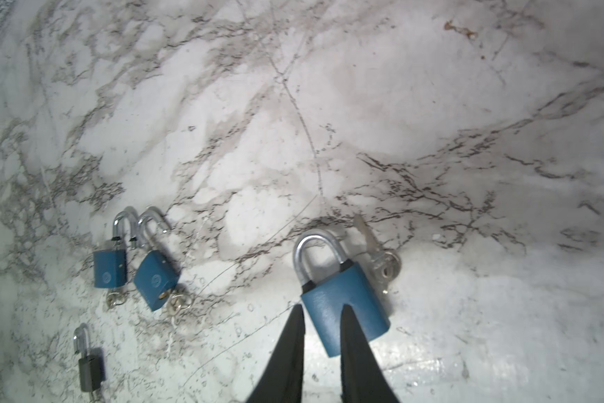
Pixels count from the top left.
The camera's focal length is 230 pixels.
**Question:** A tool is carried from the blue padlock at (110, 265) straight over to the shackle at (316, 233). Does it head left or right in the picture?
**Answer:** right

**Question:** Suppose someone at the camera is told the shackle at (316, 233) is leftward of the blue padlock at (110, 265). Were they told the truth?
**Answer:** no

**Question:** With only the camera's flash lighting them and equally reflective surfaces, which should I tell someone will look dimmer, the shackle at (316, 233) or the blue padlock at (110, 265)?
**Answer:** the blue padlock

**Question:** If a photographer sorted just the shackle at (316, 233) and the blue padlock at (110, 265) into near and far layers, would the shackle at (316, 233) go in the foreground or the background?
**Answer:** the foreground

